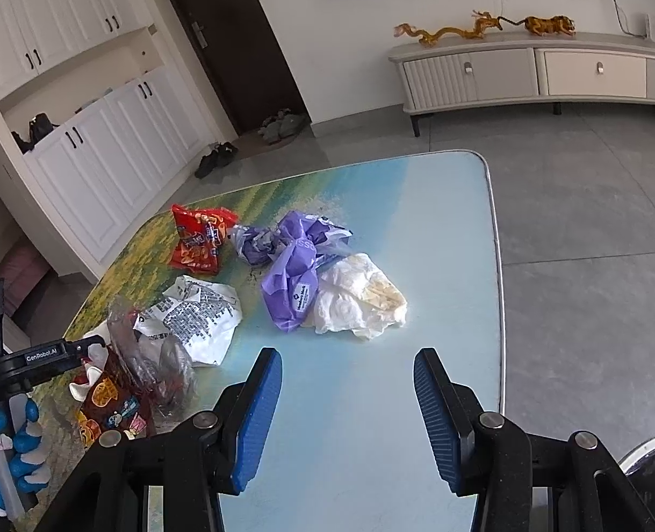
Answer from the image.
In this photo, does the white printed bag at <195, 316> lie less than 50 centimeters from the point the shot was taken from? Yep.
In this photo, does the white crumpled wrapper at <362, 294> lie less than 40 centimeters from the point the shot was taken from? Yep.
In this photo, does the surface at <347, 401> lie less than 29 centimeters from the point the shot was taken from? Yep.
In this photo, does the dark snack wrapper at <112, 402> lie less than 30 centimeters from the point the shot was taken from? Yep.
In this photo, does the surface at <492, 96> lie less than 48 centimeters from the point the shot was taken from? Nope.
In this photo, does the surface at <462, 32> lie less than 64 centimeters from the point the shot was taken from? Nope.
